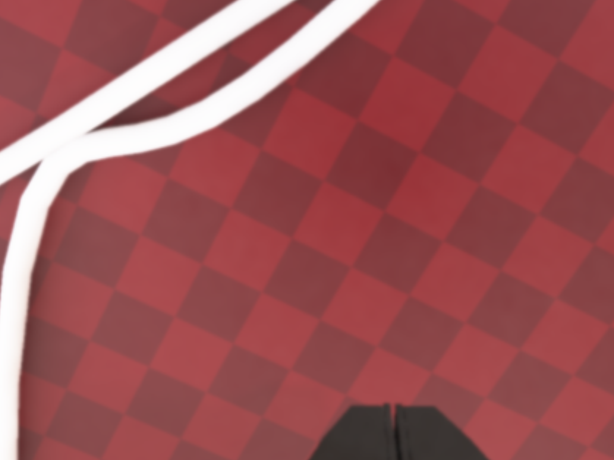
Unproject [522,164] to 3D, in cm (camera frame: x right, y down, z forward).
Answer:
(4.3, -1.3, 15.7)

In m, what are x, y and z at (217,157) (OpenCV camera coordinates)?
(-0.018, -0.014, 0.157)

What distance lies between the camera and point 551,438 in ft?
0.59

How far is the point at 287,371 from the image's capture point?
174 millimetres

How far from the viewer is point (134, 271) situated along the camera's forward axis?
0.17 m

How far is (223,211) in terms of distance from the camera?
16.1cm

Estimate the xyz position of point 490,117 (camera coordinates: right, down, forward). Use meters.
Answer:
(0.035, -0.022, 0.154)

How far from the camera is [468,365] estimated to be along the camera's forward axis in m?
0.17

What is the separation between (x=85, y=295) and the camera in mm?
168

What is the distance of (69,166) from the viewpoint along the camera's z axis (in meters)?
0.15

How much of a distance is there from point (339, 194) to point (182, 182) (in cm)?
3.1

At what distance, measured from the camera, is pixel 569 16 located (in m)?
0.15

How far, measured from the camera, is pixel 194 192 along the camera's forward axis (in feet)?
0.52
